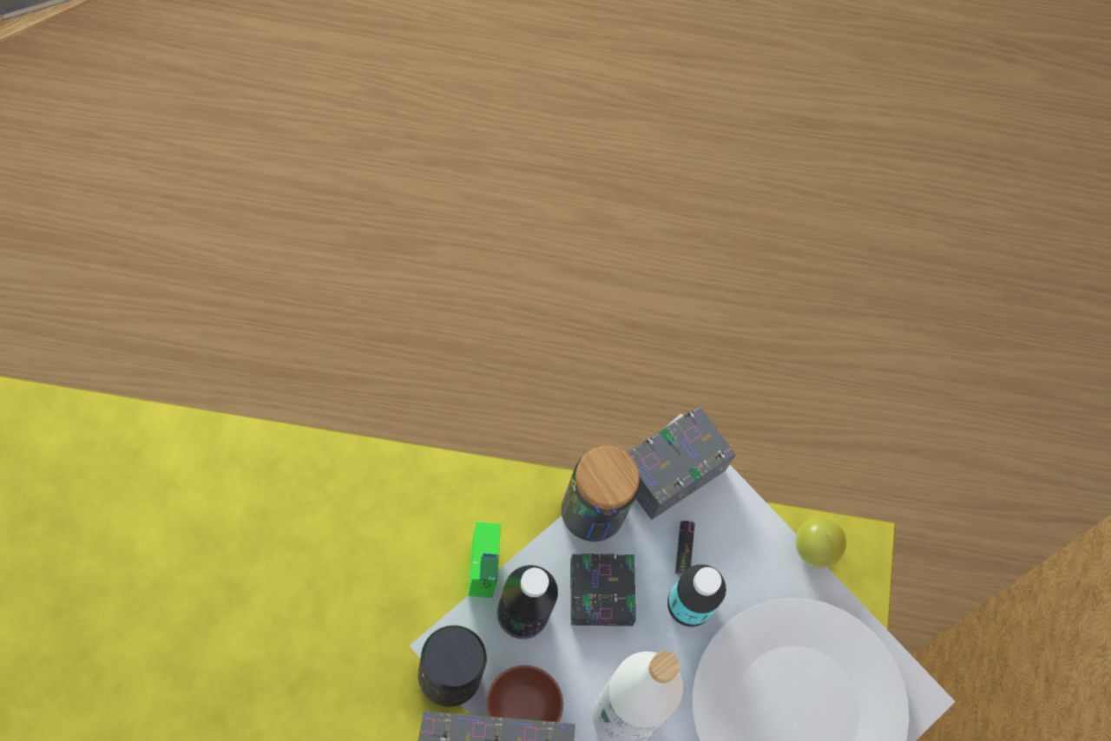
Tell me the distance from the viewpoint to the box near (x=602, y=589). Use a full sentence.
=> Seen from the camera, the box near (x=602, y=589) lies at a depth of 7 ft.
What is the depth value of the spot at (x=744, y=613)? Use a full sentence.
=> The depth at the spot at (x=744, y=613) is 7 ft.
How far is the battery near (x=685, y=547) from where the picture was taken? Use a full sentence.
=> The battery near (x=685, y=547) is at a depth of 7 ft.
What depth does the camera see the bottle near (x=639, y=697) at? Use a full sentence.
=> The camera sees the bottle near (x=639, y=697) at a depth of 6 ft.
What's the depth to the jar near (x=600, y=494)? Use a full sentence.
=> The distance from the camera to the jar near (x=600, y=494) comes out to 7 ft.
